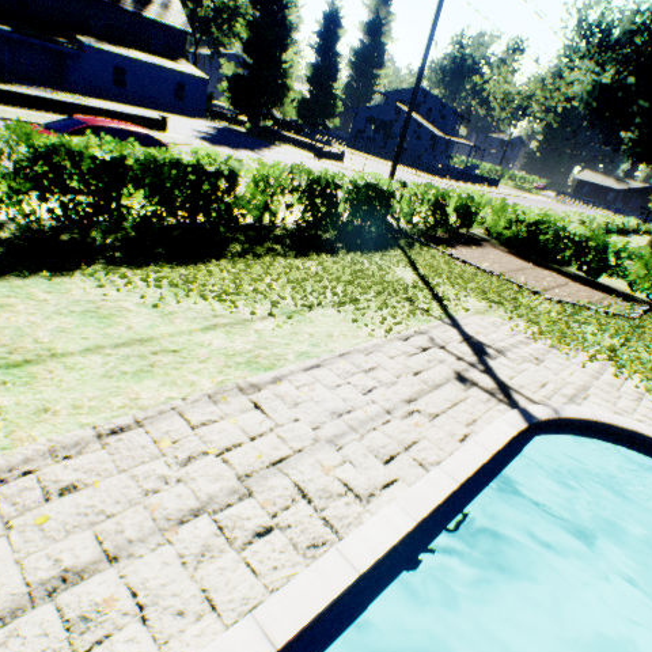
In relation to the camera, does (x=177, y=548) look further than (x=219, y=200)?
No

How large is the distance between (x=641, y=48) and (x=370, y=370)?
29.6m

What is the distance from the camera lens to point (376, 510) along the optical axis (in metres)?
4.21

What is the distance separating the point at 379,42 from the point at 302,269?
262ft

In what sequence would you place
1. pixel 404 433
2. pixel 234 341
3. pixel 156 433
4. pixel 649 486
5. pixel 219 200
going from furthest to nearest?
1. pixel 219 200
2. pixel 649 486
3. pixel 234 341
4. pixel 404 433
5. pixel 156 433

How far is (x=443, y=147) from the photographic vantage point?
62208 millimetres

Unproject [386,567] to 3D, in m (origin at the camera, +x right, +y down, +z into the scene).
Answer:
(0.59, 2.29, 4.26)

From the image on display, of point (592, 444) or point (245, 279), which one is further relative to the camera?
point (245, 279)

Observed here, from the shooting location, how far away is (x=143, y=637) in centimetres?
294

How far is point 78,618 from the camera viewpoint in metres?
2.96

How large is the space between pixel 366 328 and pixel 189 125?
30.1 metres

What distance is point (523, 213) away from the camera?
57.3 ft

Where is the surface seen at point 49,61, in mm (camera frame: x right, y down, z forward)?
(-22041, -21298, 35220)

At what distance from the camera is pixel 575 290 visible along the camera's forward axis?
14.3 m

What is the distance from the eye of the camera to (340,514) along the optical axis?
13.4 ft

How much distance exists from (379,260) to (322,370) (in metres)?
6.30

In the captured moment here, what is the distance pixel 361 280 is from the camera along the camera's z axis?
9.91 m

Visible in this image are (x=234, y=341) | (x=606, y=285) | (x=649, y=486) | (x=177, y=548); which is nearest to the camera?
(x=177, y=548)

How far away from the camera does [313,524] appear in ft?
12.9

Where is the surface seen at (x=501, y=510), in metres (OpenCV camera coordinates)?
(2.98, 3.07, 7.31)

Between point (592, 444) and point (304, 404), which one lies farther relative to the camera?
point (592, 444)

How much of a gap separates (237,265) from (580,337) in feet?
26.4

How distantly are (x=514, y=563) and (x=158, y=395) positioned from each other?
676 cm
